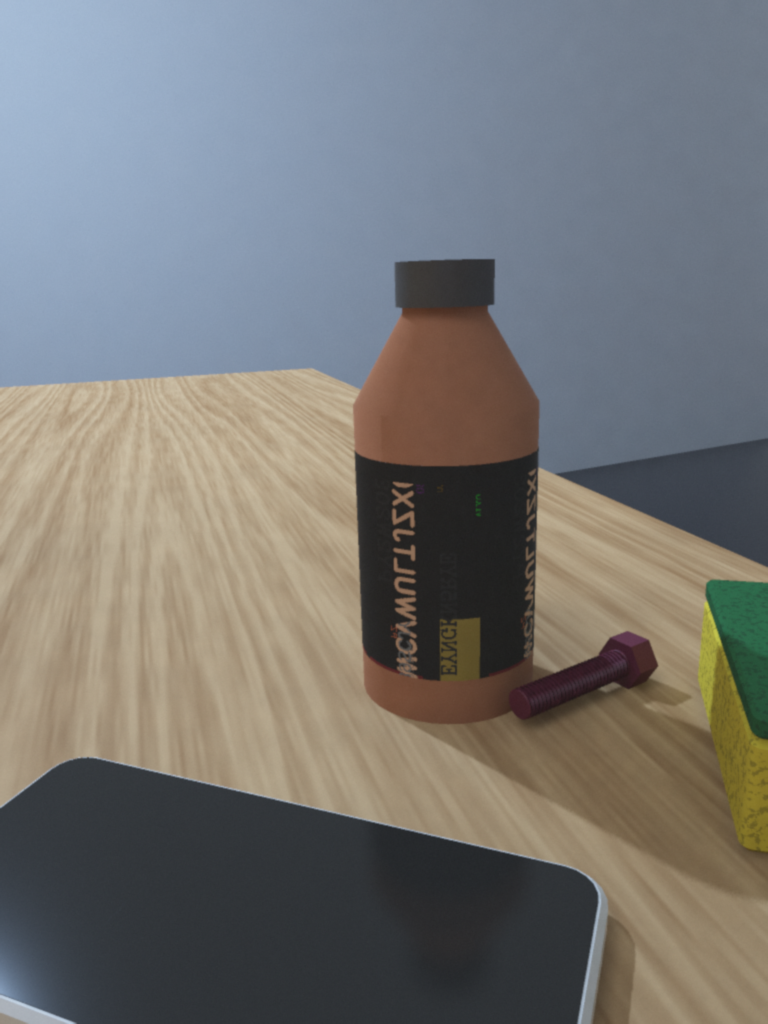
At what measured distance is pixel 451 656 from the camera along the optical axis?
0.243 m

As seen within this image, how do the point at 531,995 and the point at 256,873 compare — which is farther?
the point at 256,873

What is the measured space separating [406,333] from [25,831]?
0.165 metres

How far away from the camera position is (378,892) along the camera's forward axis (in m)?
0.171

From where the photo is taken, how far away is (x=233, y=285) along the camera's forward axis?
3.382 meters

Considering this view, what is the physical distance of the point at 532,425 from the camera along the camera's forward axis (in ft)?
0.777

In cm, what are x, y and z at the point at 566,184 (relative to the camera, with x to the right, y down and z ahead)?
(92.2, -165.4, 402.6)

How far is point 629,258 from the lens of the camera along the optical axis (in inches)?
170.17

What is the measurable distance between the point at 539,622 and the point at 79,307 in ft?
10.468

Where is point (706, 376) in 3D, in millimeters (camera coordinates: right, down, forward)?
(1944, -817, 4803)

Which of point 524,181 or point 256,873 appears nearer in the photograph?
point 256,873

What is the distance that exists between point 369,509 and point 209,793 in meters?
0.092

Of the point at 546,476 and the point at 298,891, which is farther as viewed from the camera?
the point at 546,476

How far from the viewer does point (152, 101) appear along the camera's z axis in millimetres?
3075

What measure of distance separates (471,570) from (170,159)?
3.356 m

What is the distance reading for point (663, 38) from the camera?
13.409 feet

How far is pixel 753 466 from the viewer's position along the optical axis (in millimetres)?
4464
